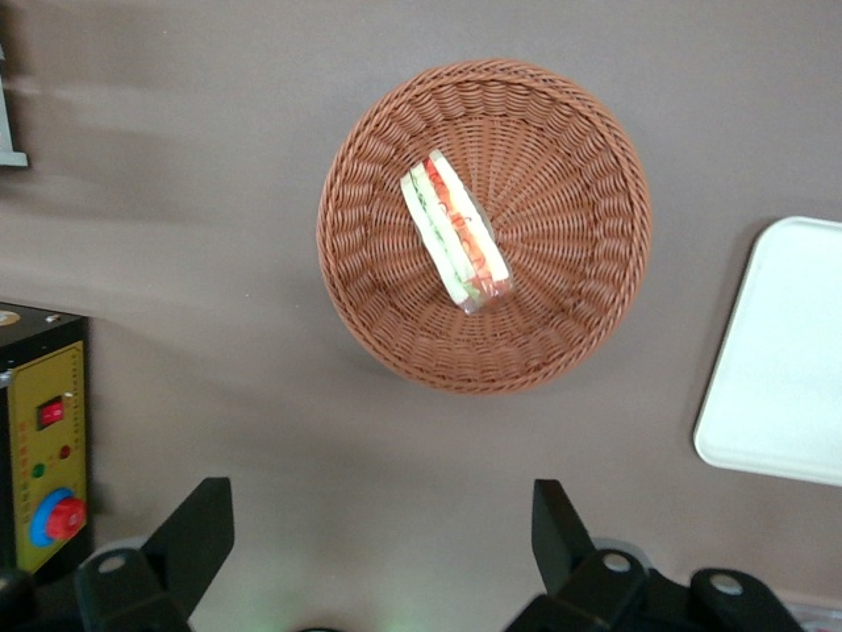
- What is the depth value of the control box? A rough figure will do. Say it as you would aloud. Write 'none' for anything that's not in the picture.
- Five hundred eight millimetres.
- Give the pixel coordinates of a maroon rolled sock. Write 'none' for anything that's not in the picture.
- none
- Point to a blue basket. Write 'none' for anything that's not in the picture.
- none
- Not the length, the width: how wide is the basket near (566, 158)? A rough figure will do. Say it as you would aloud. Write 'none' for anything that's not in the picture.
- Two hundred ninety-one millimetres.
